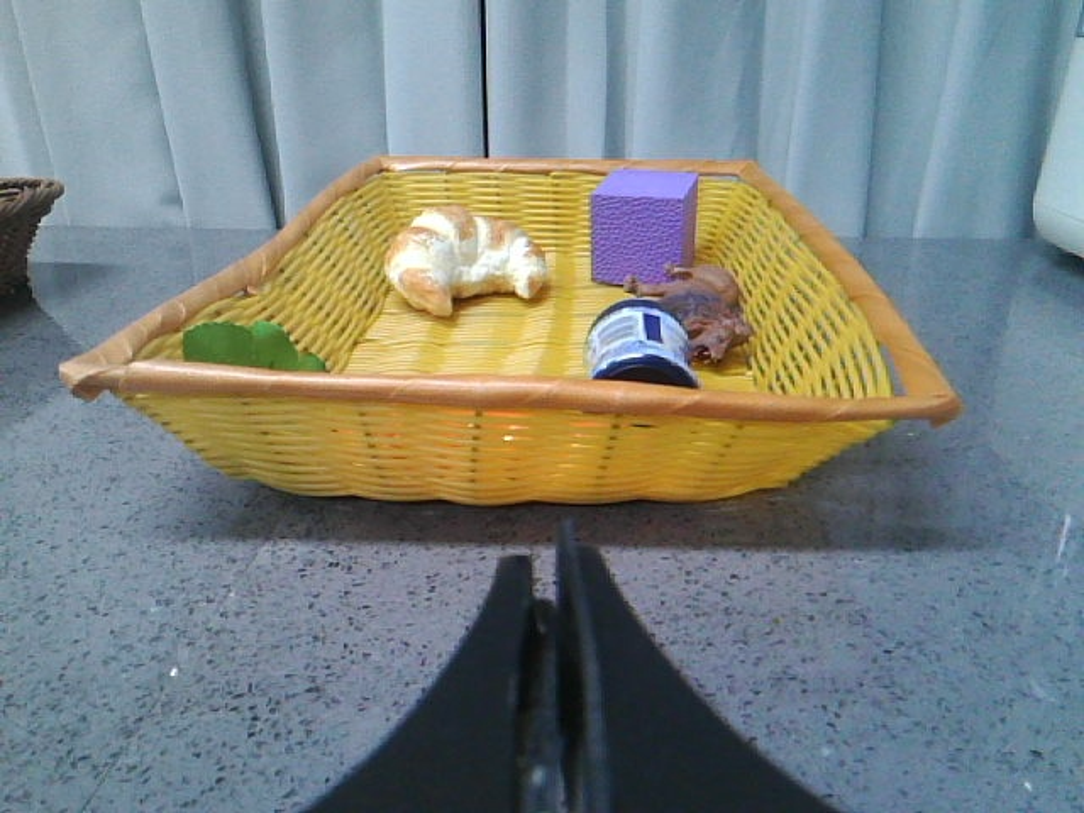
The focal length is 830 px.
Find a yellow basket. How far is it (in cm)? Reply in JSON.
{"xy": [476, 407], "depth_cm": 26.4}
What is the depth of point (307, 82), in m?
0.726
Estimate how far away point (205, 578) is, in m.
0.281
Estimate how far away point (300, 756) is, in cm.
21.2
